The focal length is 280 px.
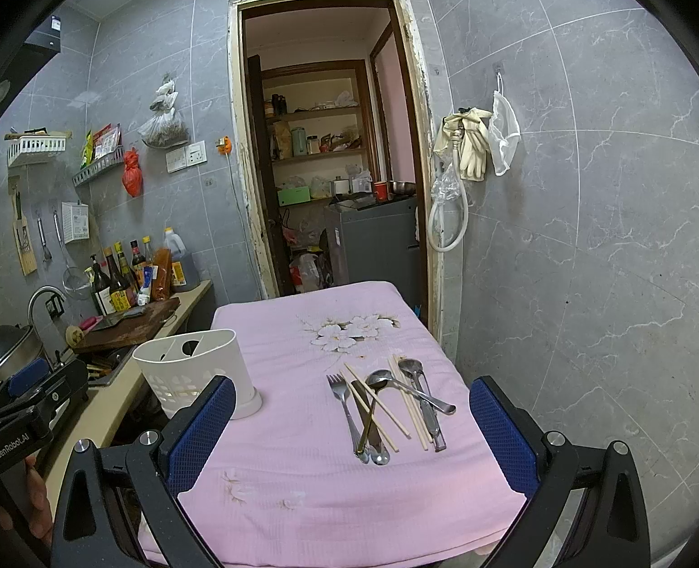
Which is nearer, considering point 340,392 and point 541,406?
point 340,392

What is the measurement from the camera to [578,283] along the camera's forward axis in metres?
0.525

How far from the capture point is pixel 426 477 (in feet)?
0.815

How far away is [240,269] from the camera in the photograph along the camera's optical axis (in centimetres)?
104.3

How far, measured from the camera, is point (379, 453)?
290 mm

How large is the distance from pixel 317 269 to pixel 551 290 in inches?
64.77

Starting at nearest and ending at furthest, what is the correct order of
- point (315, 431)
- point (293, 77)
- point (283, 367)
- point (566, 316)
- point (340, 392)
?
point (315, 431)
point (340, 392)
point (283, 367)
point (566, 316)
point (293, 77)

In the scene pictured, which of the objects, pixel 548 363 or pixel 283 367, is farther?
pixel 548 363

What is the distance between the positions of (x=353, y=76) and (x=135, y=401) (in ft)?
8.479

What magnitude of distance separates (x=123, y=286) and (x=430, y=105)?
1.382 m

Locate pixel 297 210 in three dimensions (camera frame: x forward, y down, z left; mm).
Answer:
(2221, -612, 424)

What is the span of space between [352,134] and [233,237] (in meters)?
1.643

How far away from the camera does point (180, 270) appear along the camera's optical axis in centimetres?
89.4

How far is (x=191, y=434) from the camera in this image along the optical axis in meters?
0.068

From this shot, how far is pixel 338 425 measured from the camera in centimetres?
34.3

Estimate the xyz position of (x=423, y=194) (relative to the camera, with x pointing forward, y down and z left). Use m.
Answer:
(1.115, -0.381, -0.312)

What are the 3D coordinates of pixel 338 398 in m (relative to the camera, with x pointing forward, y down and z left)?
(0.393, 0.172, 0.016)

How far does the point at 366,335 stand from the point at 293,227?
185.9 centimetres

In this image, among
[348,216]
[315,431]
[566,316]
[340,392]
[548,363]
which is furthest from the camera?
[348,216]

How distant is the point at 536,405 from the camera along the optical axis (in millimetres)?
706

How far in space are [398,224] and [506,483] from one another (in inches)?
54.33

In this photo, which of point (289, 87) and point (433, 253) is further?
point (289, 87)

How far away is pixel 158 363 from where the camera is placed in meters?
0.311
